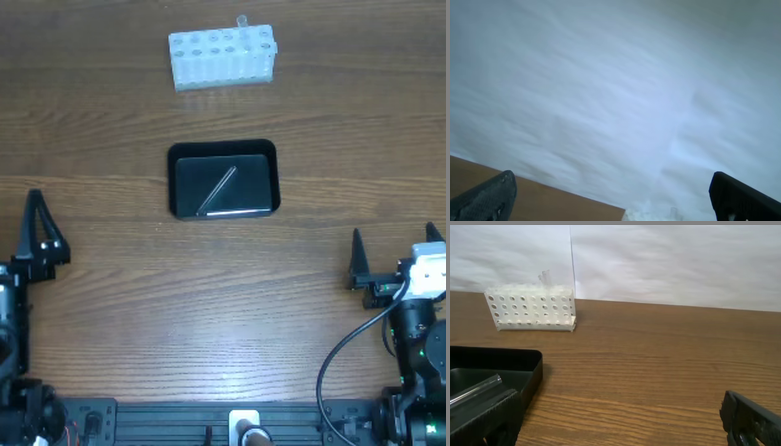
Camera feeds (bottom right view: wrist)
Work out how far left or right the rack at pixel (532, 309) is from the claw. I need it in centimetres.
20.6 to the left
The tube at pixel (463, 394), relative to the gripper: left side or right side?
left
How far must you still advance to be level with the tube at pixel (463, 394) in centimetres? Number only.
15.3
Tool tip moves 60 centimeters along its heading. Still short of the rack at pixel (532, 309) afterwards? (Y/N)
N
